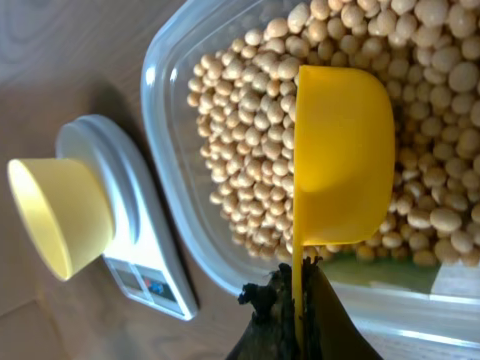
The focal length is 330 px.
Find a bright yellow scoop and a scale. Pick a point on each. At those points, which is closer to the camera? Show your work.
Bright yellow scoop: at (345, 136), depth: about 9.5 cm
Scale: at (143, 261), depth: about 32.9 cm
Comparison: 9.5 < 32.9
Closer to the camera: bright yellow scoop
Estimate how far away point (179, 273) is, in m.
0.315
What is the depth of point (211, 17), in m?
0.114
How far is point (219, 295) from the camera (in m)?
0.298
